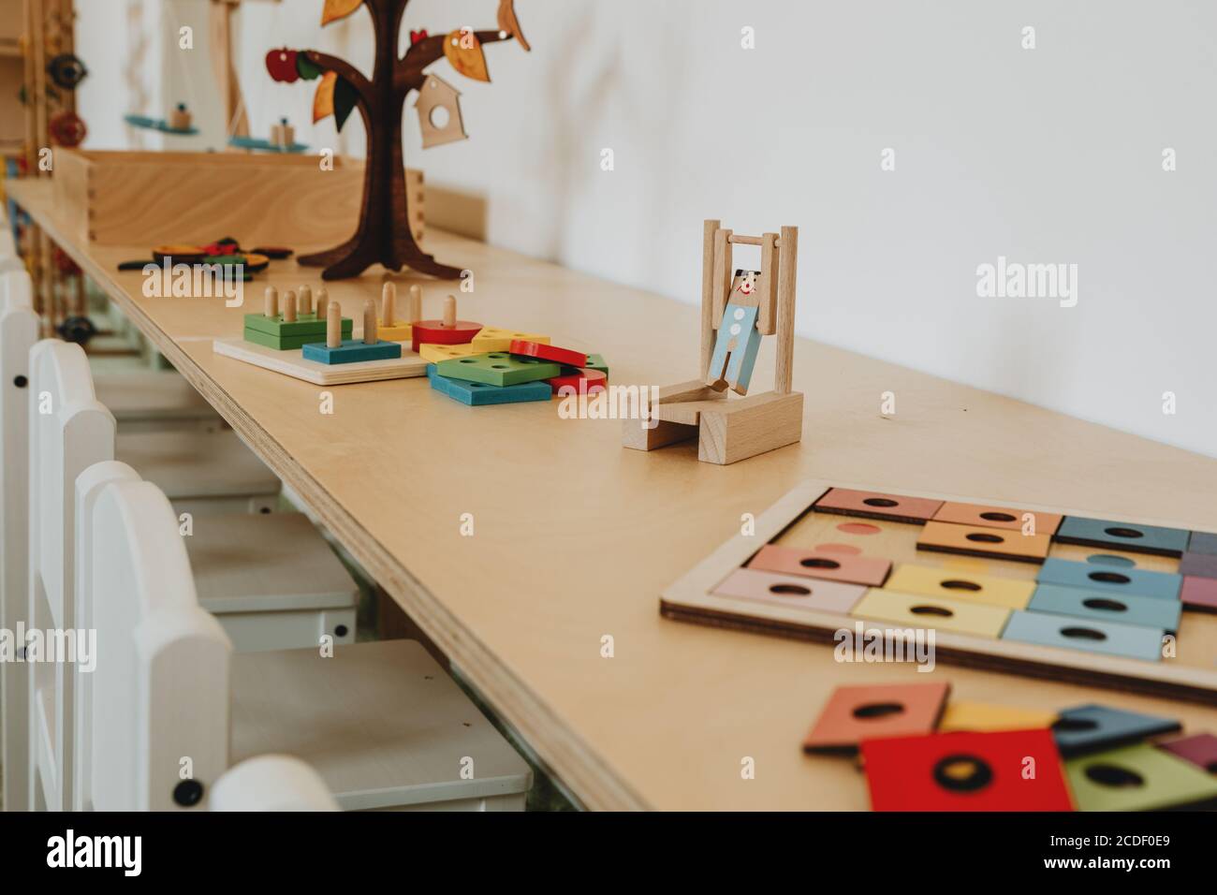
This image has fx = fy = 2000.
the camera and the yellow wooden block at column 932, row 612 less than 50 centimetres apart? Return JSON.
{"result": false}
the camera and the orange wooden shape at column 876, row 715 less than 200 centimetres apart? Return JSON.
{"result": true}
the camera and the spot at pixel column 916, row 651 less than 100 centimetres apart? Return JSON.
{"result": true}
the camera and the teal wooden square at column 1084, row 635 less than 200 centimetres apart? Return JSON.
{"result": true}
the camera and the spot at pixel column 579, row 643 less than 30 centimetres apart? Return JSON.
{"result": false}
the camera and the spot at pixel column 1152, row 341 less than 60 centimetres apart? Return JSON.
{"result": false}
